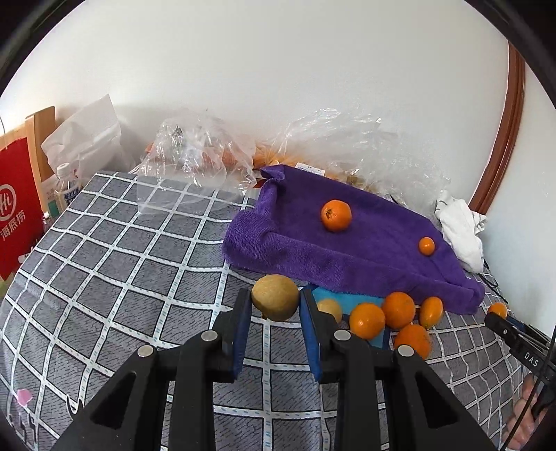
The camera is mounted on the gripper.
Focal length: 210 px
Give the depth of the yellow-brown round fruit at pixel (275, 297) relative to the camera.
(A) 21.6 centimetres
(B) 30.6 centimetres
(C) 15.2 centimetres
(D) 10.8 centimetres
D
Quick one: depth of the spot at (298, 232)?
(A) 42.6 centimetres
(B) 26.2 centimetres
B
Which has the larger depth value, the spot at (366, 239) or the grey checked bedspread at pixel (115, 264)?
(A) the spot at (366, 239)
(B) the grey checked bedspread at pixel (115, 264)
A
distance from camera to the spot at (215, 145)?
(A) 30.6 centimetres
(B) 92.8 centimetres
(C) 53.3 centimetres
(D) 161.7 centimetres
A
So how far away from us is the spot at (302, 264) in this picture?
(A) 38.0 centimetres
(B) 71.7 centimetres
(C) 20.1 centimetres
C
